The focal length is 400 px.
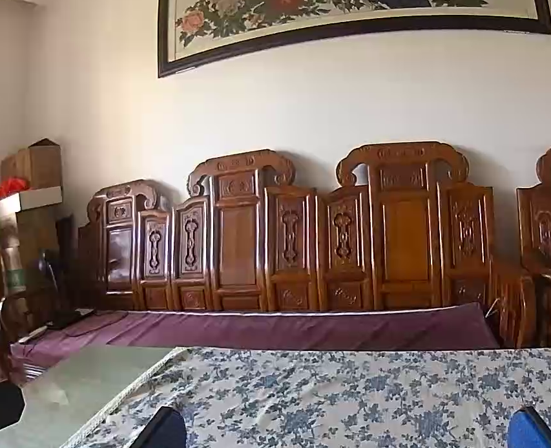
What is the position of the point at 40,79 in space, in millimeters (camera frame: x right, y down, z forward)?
(-1633, -1052, 2266)

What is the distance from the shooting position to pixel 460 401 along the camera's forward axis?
23.83 inches

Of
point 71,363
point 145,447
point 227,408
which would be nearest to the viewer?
point 145,447

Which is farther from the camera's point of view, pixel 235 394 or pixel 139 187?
pixel 139 187

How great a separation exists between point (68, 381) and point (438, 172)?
1441 mm

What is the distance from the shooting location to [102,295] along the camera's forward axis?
201.3 centimetres

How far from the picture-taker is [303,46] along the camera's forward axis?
1.641 m

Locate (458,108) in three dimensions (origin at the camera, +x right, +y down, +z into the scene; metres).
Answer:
(0.703, -0.492, 1.440)

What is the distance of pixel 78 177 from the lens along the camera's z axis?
2.169 meters

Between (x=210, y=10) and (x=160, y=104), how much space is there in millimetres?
528

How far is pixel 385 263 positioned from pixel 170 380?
37.56 inches

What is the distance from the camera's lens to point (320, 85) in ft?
5.365

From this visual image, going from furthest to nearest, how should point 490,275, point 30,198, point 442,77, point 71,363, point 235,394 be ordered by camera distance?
1. point 30,198
2. point 442,77
3. point 490,275
4. point 71,363
5. point 235,394

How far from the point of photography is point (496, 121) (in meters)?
1.386

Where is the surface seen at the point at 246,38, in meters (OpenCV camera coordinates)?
(-0.164, -0.866, 1.714)

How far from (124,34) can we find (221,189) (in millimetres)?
1157

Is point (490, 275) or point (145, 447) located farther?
point (490, 275)

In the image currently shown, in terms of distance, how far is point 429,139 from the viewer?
1493 mm

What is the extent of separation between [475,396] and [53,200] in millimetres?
2258

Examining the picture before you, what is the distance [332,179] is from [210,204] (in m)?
0.557

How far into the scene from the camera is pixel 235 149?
5.907 ft

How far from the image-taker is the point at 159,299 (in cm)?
186.3

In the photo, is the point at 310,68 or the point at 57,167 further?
the point at 57,167
